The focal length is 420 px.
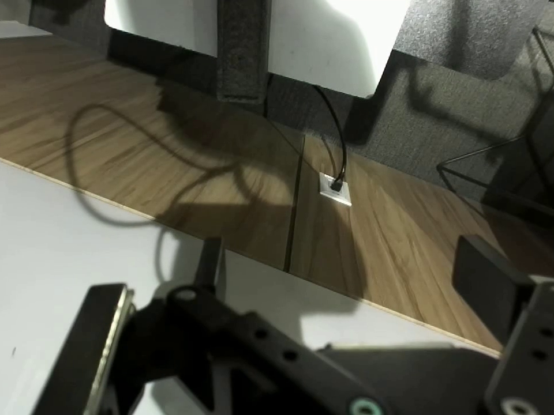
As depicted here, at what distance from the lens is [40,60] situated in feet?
3.683

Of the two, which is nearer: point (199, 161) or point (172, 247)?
point (172, 247)

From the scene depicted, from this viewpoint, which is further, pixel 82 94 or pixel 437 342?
pixel 82 94

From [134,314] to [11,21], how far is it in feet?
5.314

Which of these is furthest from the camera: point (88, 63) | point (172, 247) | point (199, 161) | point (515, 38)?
point (88, 63)

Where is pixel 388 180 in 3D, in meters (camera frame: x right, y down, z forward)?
(0.346, -0.084, 1.328)

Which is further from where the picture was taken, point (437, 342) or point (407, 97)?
point (407, 97)

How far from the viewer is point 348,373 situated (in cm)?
8.3

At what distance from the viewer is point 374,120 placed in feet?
4.793

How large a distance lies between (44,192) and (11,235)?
0.115 meters

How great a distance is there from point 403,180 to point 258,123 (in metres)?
0.503

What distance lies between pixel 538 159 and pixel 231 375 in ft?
5.442

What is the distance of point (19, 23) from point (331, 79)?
1.374 m

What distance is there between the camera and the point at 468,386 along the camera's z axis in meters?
0.085

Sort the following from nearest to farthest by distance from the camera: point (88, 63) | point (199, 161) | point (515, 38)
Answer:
point (515, 38)
point (199, 161)
point (88, 63)

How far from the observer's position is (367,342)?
1.962 ft

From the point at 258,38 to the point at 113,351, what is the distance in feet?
1.201

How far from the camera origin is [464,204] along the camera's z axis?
1.398m

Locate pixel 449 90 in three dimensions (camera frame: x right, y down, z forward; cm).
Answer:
(56.5, -38.3, 140.1)

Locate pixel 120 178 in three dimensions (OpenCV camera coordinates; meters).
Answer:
(-0.273, -0.050, 0.729)

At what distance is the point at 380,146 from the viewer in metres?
1.498

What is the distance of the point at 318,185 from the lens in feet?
3.452

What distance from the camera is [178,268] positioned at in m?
0.581
